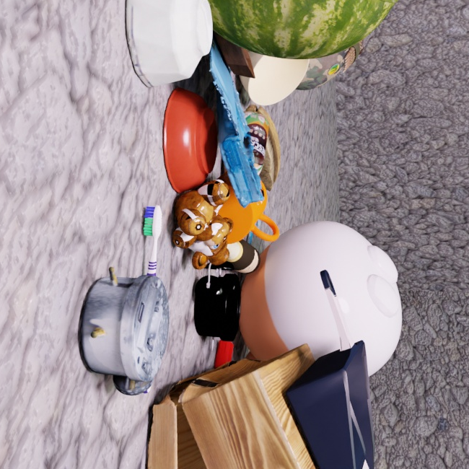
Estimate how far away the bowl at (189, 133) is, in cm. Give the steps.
Edges: (180, 87), (179, 193)
Real size parallel to the image plane ≈ 12.2 cm
Size in pixels = √((180 − 179)² + (193 − 87)²) = 106 px
Focal length ≈ 660 px
Depth = focal length × real size ÷ size in pixels = 660 × 12.2 ÷ 106 = 76.0 cm
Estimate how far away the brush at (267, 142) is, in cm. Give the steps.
Edges: (254, 104), (269, 190)
Real size parallel to the image plane ≈ 14.5 cm
Size in pixels = √((269 − 254)² + (190 − 104)²) = 87 px
Depth = focal length × real size ÷ size in pixels = 660 × 14.5 ÷ 87 = 110.0 cm
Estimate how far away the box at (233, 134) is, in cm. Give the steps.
Edges: (213, 44), (249, 204)
Real size parallel to the image plane ≈ 20.1 cm
Size in pixels = √((249 − 213)² + (204 − 44)²) = 164 px
Depth = focal length × real size ÷ size in pixels = 660 × 20.1 ÷ 164 = 80.9 cm
